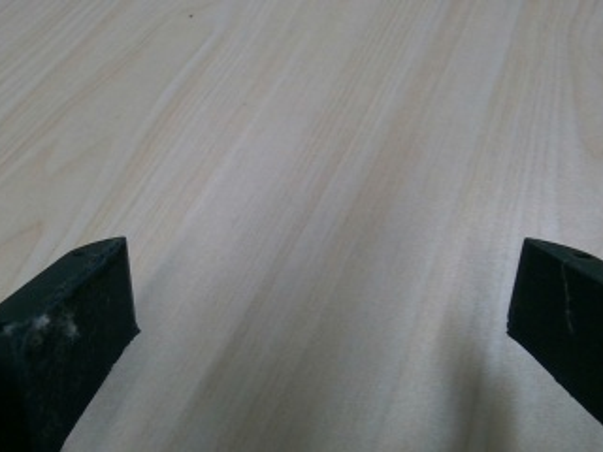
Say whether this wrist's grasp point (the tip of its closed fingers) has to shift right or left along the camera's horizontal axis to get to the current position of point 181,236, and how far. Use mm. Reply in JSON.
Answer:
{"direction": "left", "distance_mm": 46}

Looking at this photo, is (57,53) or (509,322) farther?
(57,53)

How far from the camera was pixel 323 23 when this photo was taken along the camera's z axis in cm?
18.1

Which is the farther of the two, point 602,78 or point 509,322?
point 602,78

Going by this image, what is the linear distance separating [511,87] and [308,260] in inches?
4.02

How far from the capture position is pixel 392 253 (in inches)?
5.01

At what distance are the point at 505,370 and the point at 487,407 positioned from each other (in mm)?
11

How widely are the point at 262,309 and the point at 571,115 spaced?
0.414ft

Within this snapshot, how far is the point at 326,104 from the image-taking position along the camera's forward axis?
158 millimetres

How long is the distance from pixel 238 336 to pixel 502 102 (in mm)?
124

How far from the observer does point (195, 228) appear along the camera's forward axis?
5.39 inches

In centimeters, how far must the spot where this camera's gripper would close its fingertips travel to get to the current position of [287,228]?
2.4

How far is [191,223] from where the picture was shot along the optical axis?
138 mm

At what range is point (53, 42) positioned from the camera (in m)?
0.192

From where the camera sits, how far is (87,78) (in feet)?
0.582

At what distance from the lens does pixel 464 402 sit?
0.349 feet

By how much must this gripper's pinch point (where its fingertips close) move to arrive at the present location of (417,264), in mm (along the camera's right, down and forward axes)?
(29, 5, 12)

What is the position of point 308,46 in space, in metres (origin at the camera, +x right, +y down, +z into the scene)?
(0.003, -0.077, 0.175)

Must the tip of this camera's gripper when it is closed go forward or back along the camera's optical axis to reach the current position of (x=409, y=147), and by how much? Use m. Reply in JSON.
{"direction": "forward", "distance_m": 0.033}

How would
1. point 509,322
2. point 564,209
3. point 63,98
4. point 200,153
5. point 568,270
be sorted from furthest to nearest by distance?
point 63,98, point 200,153, point 564,209, point 509,322, point 568,270

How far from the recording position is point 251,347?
11.7cm

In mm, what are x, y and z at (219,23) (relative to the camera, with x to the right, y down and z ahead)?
(-38, -94, 187)

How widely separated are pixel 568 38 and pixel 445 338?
0.438ft

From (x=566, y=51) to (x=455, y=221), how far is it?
0.297ft

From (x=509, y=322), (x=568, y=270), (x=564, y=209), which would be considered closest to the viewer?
(x=568, y=270)

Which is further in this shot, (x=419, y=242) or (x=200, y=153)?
(x=200, y=153)

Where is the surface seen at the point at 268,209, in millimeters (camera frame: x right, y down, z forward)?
(-11, -5, 138)
